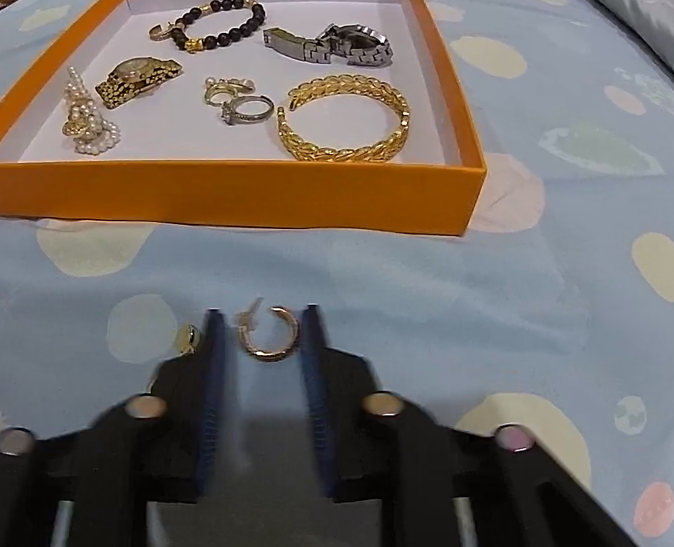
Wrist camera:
Please report the distance between the lens and pixel column 214, row 255. Give it in cm.
14.0 cm
Pixel column 126, row 51 or pixel column 506, row 153, farther from camera?
pixel column 126, row 51
distance from camera to pixel column 270, row 319? Give it in cm.
12.9 cm
Estimate the camera's range to pixel column 110, row 401. Give it in cm.
11.3 cm
what is distance of pixel column 239, row 174 to the camera
Give it in cm.
12.5 cm
depth from camera for pixel column 449, row 335
Give it in cm.
12.9 cm
